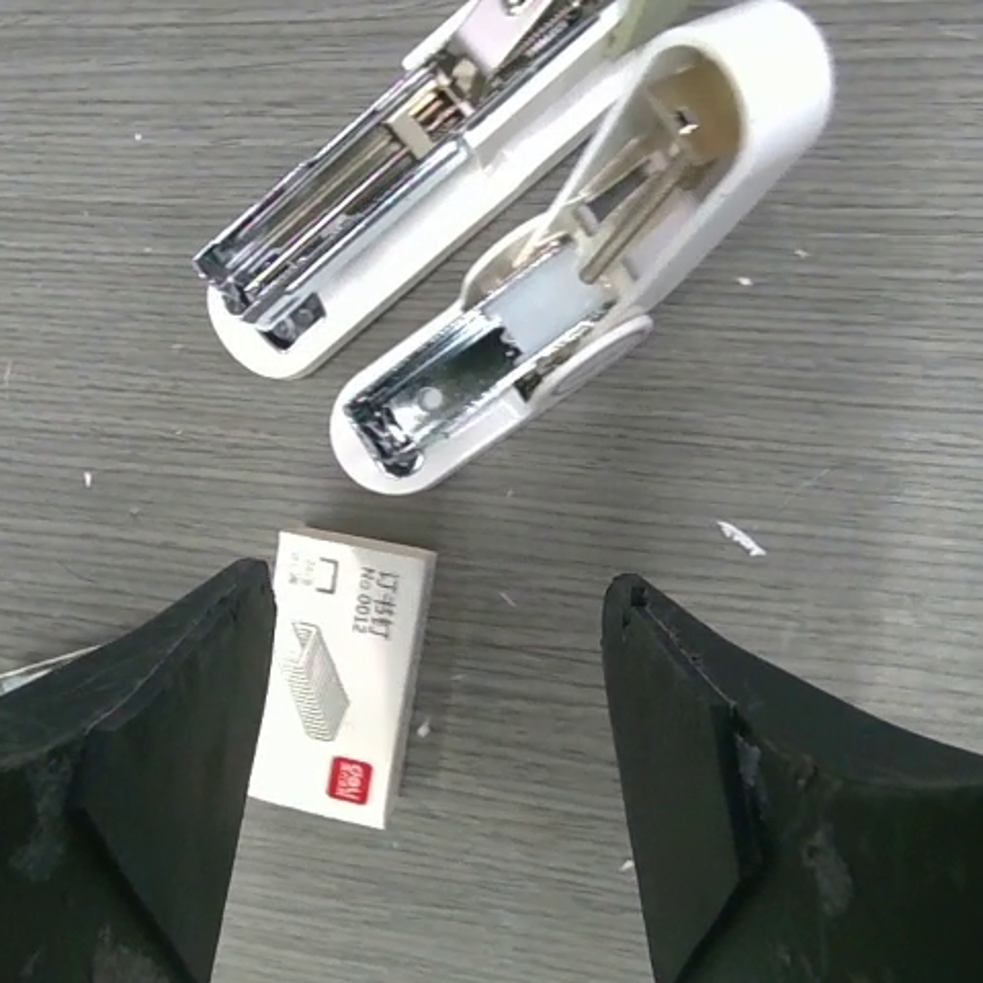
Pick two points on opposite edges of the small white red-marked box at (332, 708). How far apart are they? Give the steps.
Actual span ~ 5.5 cm
Edges: (316, 813), (359, 538)
Span in the image = sqrt((359 - 316)**2 + (813 - 538)**2) = 278 px
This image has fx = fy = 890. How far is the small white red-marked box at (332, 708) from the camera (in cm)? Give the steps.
Depth = focal length * actual span / span in the image = 890 * 5.5 / 278 = 17.6 cm
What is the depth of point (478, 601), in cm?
18.4
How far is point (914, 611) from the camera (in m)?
0.168
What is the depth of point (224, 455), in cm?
19.5
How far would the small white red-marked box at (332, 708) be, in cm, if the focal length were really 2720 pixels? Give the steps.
Depth = focal length * actual span / span in the image = 2720 * 5.5 / 278 = 53.8 cm
